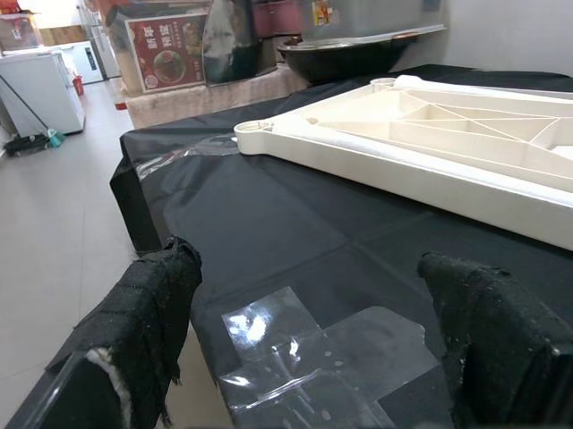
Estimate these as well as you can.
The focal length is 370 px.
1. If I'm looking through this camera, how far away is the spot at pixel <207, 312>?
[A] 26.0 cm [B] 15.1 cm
A
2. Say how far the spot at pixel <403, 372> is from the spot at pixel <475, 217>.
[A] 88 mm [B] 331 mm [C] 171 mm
C
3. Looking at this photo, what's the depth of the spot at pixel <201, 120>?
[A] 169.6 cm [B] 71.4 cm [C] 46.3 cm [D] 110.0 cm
B
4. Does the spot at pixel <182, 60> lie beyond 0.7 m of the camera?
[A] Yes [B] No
A
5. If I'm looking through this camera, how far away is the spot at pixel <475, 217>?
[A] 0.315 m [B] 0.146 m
A
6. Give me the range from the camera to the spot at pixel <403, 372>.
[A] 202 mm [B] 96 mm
A
